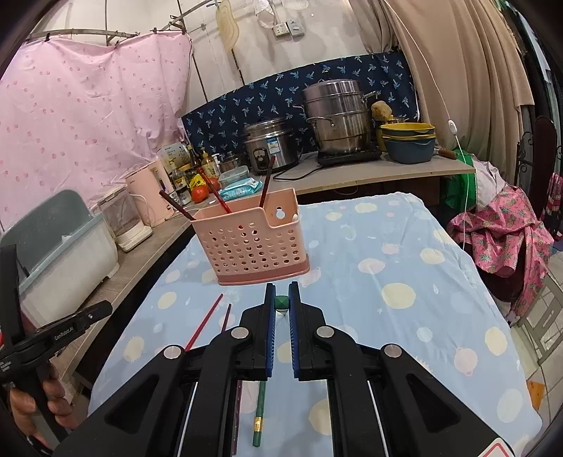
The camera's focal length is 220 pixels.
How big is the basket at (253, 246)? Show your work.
Actual span: about 16.2 cm
Edges: (241, 198), (259, 282)
Span in the image = sqrt((259 - 241)^2 + (282 - 198)^2) = 86 px
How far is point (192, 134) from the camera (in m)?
1.282
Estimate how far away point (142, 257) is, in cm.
55.6
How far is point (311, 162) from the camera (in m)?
1.042
